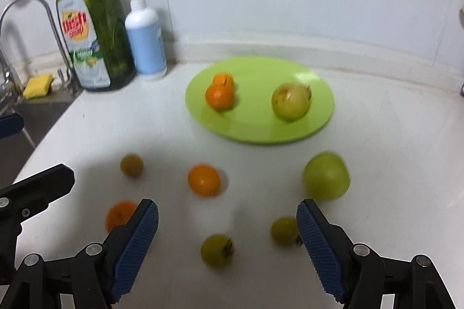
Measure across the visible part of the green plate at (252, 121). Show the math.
Physical span: about 21.5 cm
Edge pixels: (185, 94), (333, 106)
Span in the image = sqrt((333 - 185)^2 + (106 - 94)^2) = 148 px
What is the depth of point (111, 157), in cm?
28.4
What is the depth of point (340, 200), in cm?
22.5
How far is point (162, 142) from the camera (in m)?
0.300
